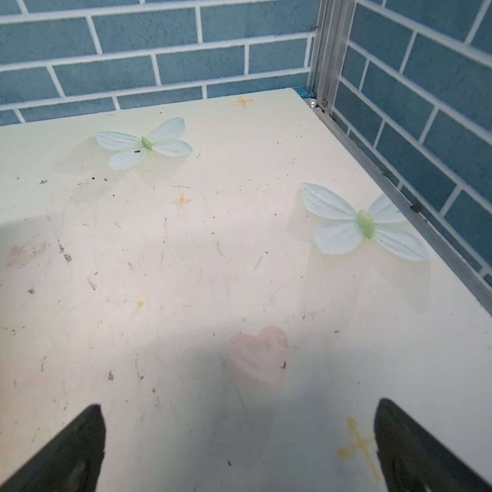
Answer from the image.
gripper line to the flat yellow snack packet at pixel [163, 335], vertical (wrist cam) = not in this picture
printed butterfly (x, y) = [363, 222]
